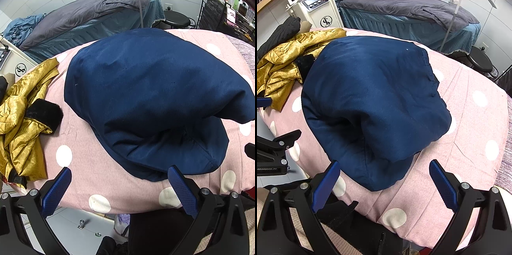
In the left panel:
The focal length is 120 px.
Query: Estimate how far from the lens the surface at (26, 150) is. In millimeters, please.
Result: About 258 millimeters.
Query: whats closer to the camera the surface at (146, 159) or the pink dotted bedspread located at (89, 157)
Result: The surface at (146, 159).
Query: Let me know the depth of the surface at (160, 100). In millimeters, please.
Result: About 121 millimeters.
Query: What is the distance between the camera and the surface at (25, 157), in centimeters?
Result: About 24.8 centimeters.
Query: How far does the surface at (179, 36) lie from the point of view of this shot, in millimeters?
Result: About 348 millimeters.
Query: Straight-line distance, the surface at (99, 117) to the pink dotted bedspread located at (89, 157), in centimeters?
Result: About 17.3 centimeters.
